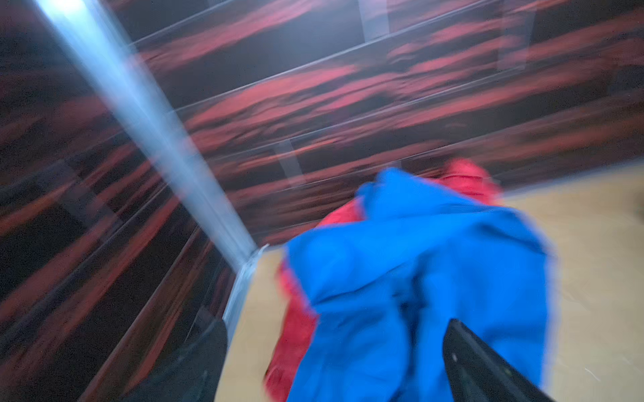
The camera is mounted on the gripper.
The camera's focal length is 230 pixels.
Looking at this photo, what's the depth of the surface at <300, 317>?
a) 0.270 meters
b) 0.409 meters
b
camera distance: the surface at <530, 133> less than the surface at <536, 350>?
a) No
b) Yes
a
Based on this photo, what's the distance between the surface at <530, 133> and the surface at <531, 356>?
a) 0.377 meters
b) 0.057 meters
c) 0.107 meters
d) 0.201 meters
a
